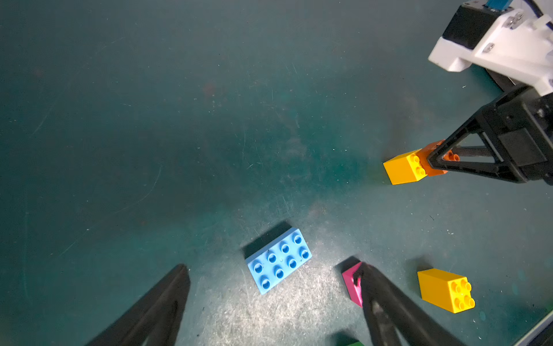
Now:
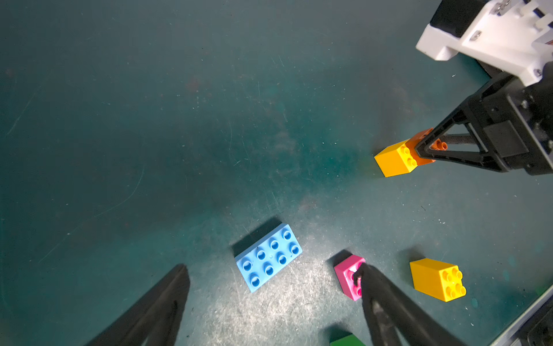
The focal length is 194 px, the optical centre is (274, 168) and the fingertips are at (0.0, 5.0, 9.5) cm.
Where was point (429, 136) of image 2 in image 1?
[442, 146]
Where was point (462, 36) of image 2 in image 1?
[474, 48]
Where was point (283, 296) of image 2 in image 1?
[291, 299]
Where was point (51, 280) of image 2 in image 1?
[70, 274]
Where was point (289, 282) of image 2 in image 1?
[297, 286]
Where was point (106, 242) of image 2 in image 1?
[123, 239]
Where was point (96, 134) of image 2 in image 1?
[116, 134]
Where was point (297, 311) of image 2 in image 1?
[304, 316]
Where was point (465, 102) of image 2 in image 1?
[479, 111]
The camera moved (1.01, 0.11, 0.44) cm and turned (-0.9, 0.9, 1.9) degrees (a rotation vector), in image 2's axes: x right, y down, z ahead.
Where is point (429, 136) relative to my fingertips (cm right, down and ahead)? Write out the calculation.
In image 1: (442, 146)
Lens distortion: small
Without the rotation = (442, 146) rotated by (0.9, -0.9, -1.9) degrees = (436, 138)
Parallax in x = 436 − 429 = 7 px, too small to triangulate
Estimated depth ≈ 21.2 cm
Right of the camera ≈ 17.1 cm
Down from the camera ≈ -3.3 cm
Offset = (right, down, depth) − fingertips = (17.1, -3.3, 21.2) − (0.0, 5.0, 9.5) = (17.1, -8.3, 11.7) cm
Is that point where the fingertips would close? no
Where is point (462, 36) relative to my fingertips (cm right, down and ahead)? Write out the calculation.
In image 1: (474, 48)
Lens distortion: small
Without the rotation = (474, 48) rotated by (0.9, -0.9, -1.9) degrees = (466, 39)
Parallax in x = 466 − 462 = 4 px, too small to triangulate
Estimated depth ≈ 15.1 cm
Right of the camera ≈ 14.7 cm
Down from the camera ≈ -9.7 cm
Offset = (right, down, depth) − fingertips = (14.7, -9.7, 15.1) − (0.0, 5.0, 9.5) = (14.7, -14.7, 5.6) cm
Is that point where the fingertips would close? no
